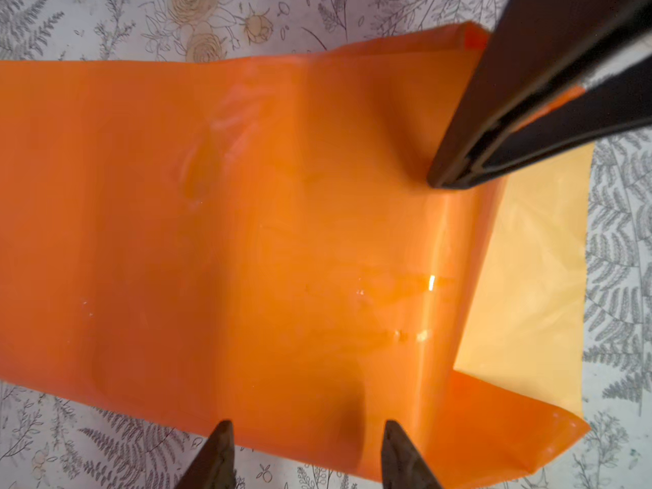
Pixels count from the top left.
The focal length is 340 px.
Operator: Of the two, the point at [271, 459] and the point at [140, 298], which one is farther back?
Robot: the point at [271, 459]
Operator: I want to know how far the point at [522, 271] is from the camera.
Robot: 17.6 cm
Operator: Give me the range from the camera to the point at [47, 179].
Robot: 14.4 cm
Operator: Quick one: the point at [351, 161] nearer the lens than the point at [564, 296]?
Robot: yep
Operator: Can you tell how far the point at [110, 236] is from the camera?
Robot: 13.6 cm
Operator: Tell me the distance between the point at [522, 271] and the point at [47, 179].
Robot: 22.4 cm
